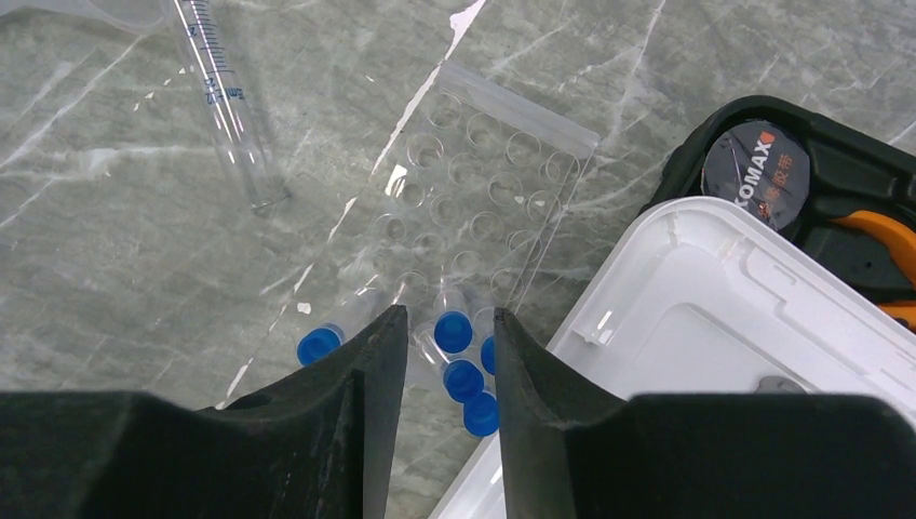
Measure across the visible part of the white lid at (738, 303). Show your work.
Physical size ≈ 13.3 cm
Endpoints: (585, 290), (889, 317)
Apparent size = √((889 - 585)² + (317 - 290)²) = 305 px
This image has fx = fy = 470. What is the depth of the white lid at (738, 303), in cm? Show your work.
Distance = focal length · physical size / apparent size = 470 · 13.3 / 305 = 20.5 cm
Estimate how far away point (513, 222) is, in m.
0.237
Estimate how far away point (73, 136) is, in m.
0.223
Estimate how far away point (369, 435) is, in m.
0.092
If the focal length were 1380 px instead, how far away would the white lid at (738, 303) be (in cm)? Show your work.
Distance = focal length · physical size / apparent size = 1380 · 13.3 / 305 = 60.2 cm
